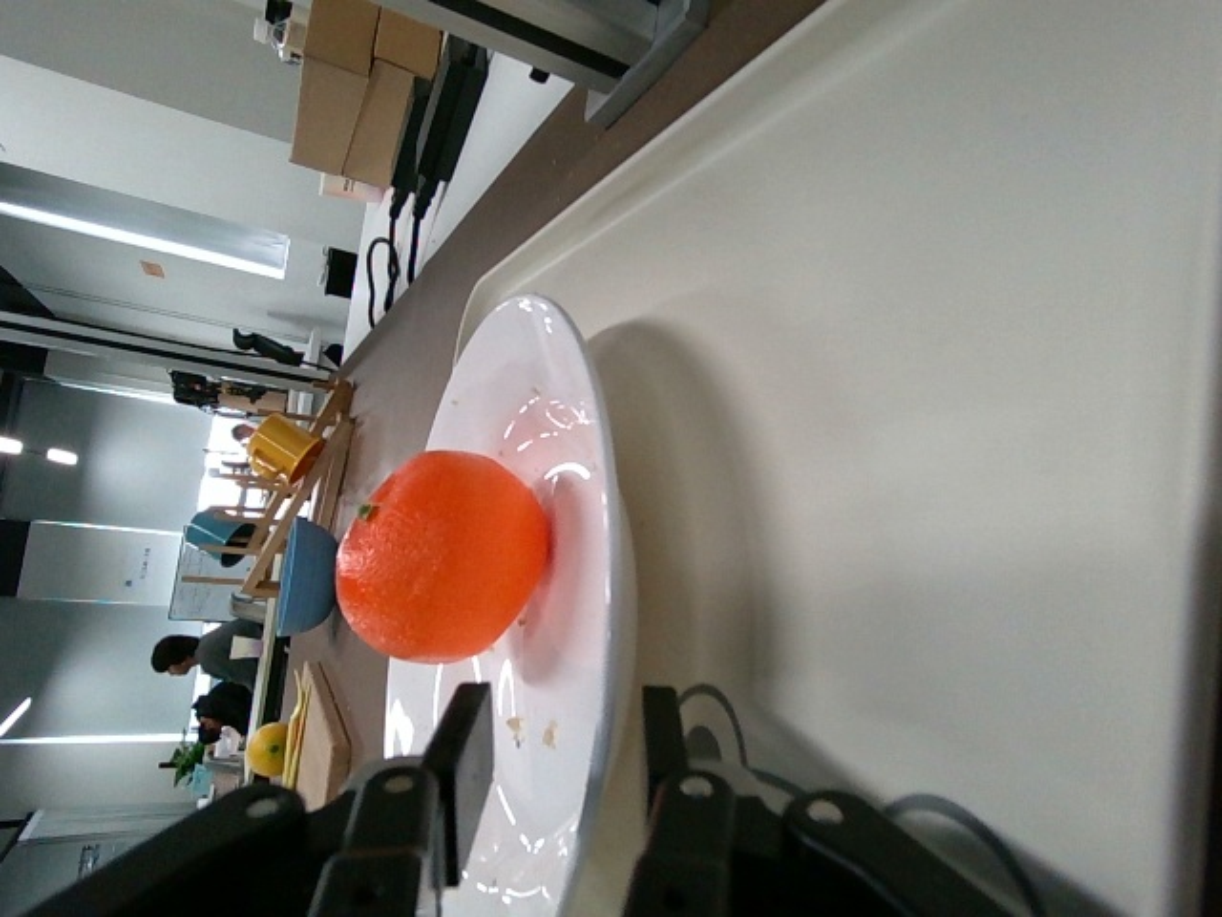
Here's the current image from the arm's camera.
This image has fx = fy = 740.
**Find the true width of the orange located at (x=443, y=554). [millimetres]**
I'd say 60 mm.

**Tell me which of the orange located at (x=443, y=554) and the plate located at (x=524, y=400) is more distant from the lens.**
The more distant is the plate.

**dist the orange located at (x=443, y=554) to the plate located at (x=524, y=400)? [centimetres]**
Somewhere around 6.8 cm.

